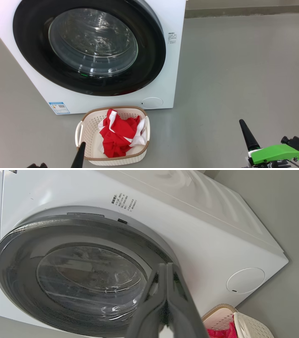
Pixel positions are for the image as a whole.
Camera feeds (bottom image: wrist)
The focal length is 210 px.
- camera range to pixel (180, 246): 47 centimeters
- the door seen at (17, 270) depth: 49 centimeters
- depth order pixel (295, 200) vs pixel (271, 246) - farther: Pixel (295, 200)
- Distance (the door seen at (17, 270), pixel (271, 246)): 64 centimeters
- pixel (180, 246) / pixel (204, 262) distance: 8 centimeters
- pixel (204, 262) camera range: 50 centimeters
